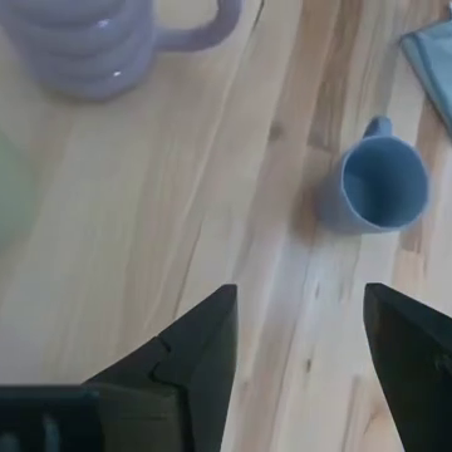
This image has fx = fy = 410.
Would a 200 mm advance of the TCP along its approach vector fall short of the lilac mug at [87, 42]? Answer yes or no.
no
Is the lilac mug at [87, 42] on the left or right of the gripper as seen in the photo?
left
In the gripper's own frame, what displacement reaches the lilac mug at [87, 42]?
left 103 mm, up 73 mm, forward 137 mm
